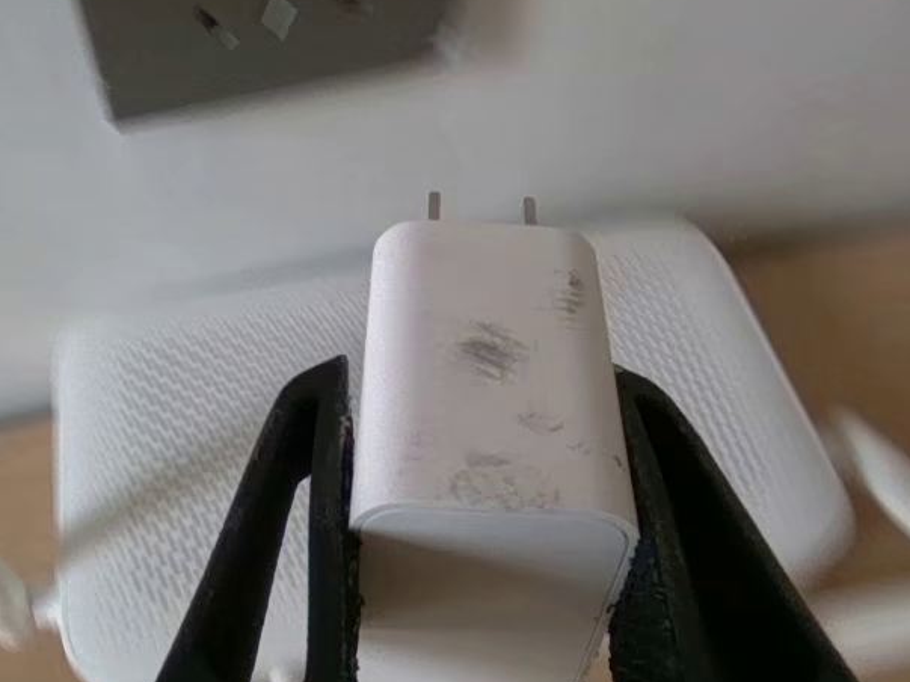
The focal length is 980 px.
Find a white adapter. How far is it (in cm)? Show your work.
Pixel: (495, 524)
Endpoints: (352, 486), (631, 486)
Apparent size = 631 - 352 = 279 px
Actual size ≈ 2.9 cm
Distance from the camera = focal length · actual size / apparent size = 980 · 2.9 / 279 = 10.2 cm
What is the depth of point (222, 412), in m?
0.295
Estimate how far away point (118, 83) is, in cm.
22.3
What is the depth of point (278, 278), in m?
0.294
